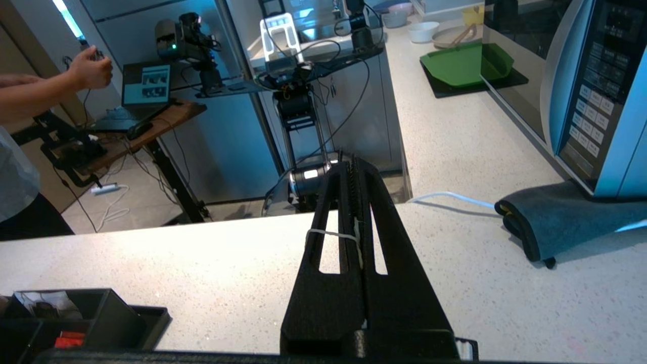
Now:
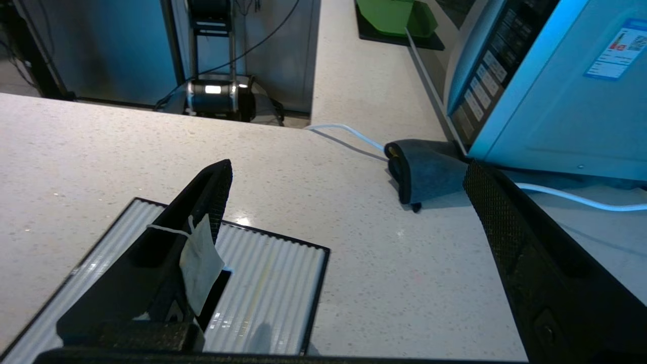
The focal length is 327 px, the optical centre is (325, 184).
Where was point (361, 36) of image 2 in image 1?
[437, 96]
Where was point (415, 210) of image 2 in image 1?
[550, 266]
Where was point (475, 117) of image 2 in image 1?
[590, 153]
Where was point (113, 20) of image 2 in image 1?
[224, 137]
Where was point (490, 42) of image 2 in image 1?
[582, 77]
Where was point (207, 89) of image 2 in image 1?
[306, 175]
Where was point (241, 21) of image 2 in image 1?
[323, 110]
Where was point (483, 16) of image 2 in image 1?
[565, 54]
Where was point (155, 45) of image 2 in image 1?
[257, 147]
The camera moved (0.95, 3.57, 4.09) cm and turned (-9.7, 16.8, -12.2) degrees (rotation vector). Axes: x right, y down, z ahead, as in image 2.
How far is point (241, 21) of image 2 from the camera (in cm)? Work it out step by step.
Match in image 1: (323, 110)
Lens distortion: small
Corrected for the turn = (323, 110) rotated by (9.7, -16.8, 12.2) degrees = (246, 35)
Shift in y = 35 - 21 = 14 px
Pixels from centre = 35 - 184 = -149 px
Depth = (focal length * move down - pixels from centre * move ahead) / shift = (327 * 3.57 - (-149) * 4.09) / 14 = (1167.39 - (-609.41)) / 14 = 1776.8 / 14 = 126.9 cm
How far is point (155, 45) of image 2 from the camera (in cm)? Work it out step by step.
Match in image 1: (257, 147)
Lens distortion: small
Corrected for the turn = (257, 147) rotated by (9.7, -16.8, 12.2) degrees = (160, 54)
Shift in y = 54 - 45 = 9 px, too small to triangulate
Depth by eye: about 143.9 cm
